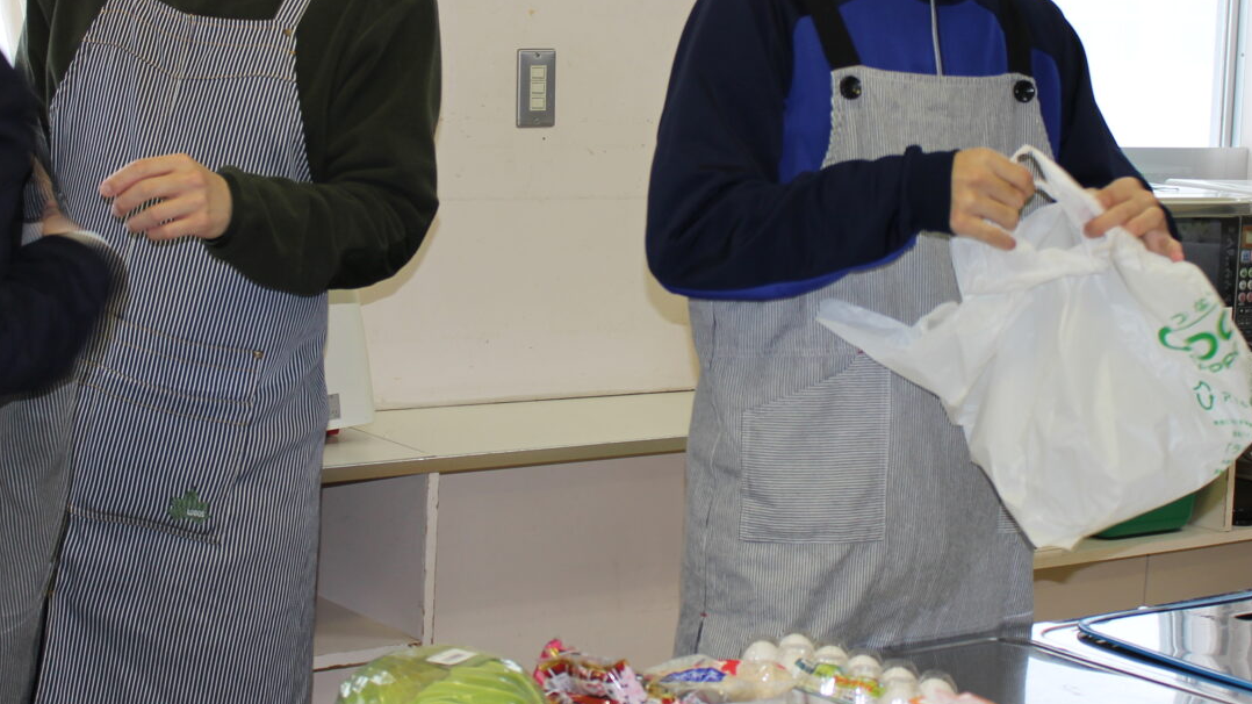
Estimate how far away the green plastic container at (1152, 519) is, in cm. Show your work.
Edge pixels: (1094, 538), (1197, 496)
Physical span ≈ 19.7 cm
Span in the image = √((1197 − 1094)² + (538 − 496)²) = 111 px
Focal length ≈ 1760 px
Depth = focal length × physical span / span in the image = 1760 × 19.7 / 111 = 312.4 cm
